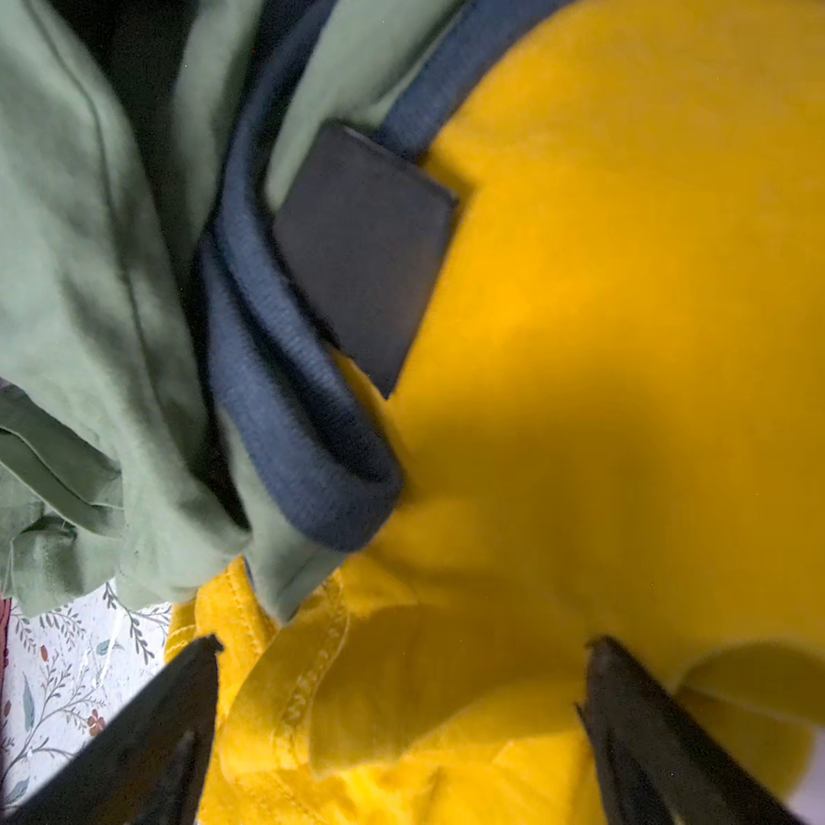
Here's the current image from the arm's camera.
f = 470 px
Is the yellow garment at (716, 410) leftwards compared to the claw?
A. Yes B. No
B
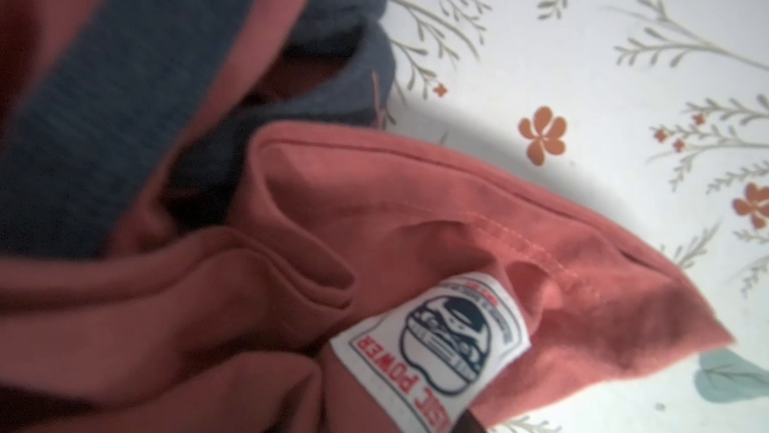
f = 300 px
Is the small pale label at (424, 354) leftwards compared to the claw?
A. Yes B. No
B
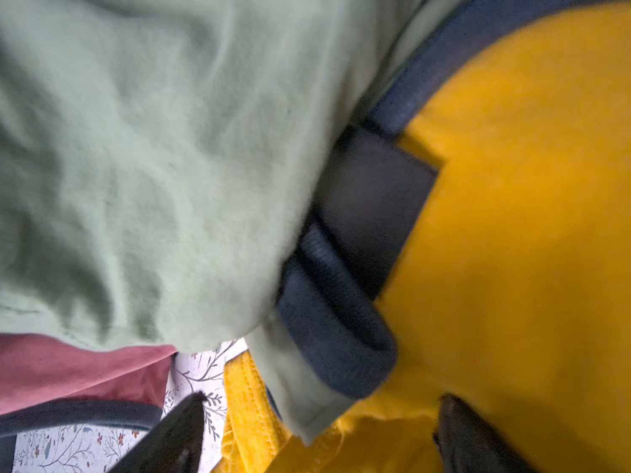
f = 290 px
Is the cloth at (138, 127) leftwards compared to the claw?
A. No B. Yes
B
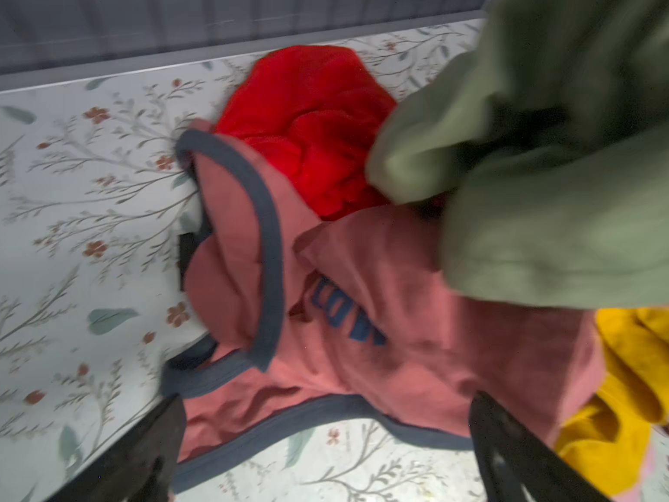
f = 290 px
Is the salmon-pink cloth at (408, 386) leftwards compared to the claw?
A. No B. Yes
A
